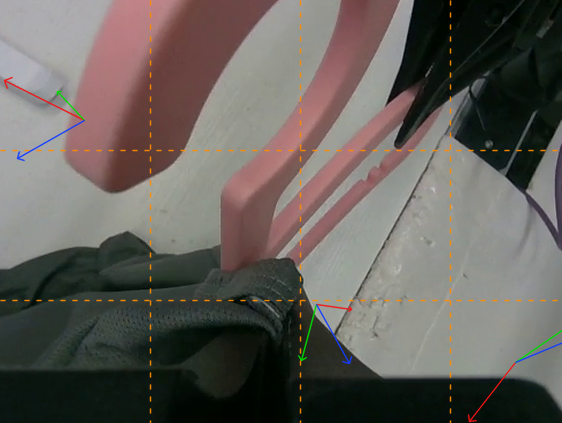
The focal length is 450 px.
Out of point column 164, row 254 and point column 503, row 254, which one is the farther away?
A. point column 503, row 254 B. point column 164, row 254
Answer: A
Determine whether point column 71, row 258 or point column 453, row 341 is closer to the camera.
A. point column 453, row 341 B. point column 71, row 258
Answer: B
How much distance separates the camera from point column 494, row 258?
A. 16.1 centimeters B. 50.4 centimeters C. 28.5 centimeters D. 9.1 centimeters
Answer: B
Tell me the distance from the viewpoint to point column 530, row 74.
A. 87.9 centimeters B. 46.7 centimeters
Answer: B
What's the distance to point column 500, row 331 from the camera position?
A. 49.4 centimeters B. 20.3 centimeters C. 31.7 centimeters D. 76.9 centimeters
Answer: A
